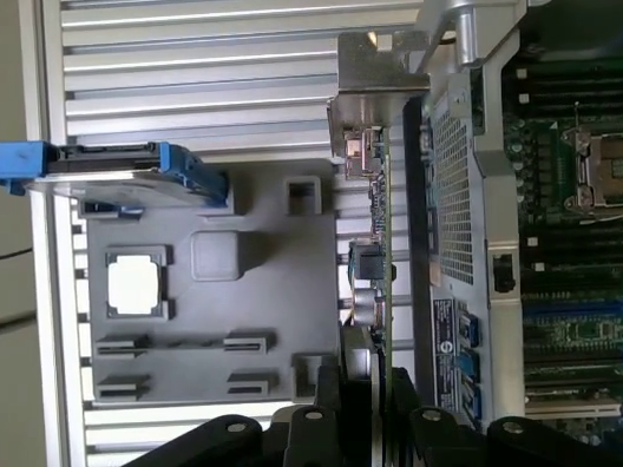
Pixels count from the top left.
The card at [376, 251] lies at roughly 16.4 cm from the camera.
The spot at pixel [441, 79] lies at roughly 32.8 cm from the camera.
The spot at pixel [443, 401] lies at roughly 38.1 cm from the camera.
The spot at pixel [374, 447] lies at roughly 14.0 cm from the camera.
